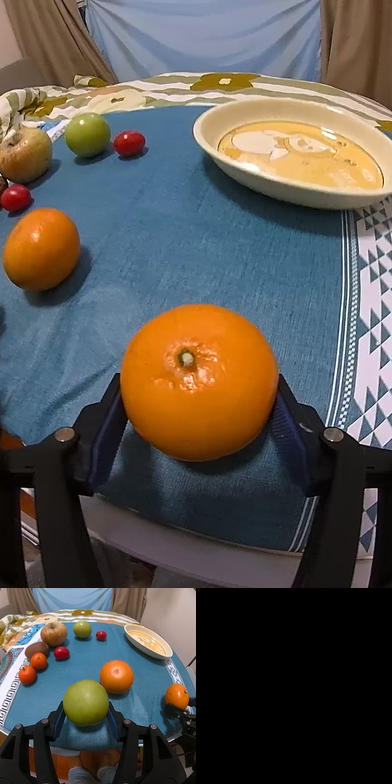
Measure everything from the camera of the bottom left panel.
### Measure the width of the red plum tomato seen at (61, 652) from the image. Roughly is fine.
Approximately 4 cm.

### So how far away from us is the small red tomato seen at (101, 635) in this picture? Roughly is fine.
Approximately 24 cm.

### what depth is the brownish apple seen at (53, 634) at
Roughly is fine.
Approximately 19 cm.

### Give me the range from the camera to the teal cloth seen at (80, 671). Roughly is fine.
Approximately 19 cm.

